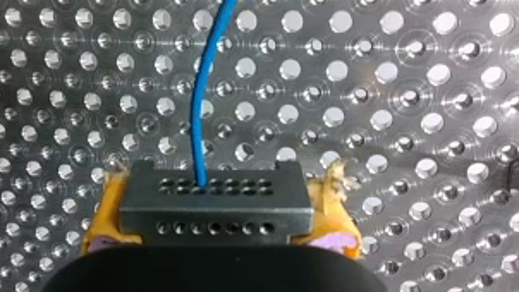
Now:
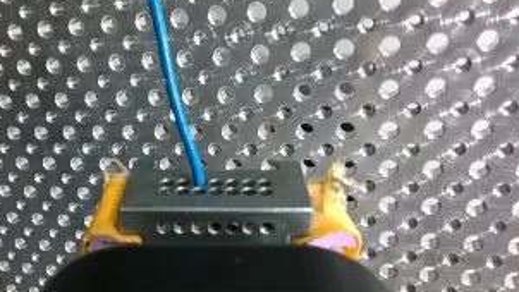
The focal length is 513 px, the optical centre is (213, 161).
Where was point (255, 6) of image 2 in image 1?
[7, 193]
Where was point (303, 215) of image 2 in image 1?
moved
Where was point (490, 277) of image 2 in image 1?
out of view
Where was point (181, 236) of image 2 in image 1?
moved
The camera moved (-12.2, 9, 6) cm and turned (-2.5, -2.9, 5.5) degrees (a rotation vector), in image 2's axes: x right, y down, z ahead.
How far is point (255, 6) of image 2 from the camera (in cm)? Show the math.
In image 1: (7, 193)
Lens distortion: small
Without the rotation = (7, 193) rotated by (2.5, 2.9, -5.5) degrees = (40, 188)
Disparity in x = 40 - 255 = -215 px
Pixels from centre = 40 - 213 = -173 px
Depth = (focal length * move right - pixels from centre * move ahead) / disparity = (513 * (-12.2) - (-173) * 6) / (-215) = (-6258.6 - (-1038)) / (-215) = -5220.6 / (-215) = 24.3 cm
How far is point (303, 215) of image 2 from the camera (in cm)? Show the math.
In image 1: it moved, so can't triangulate
Depth ≈ 11.6 cm
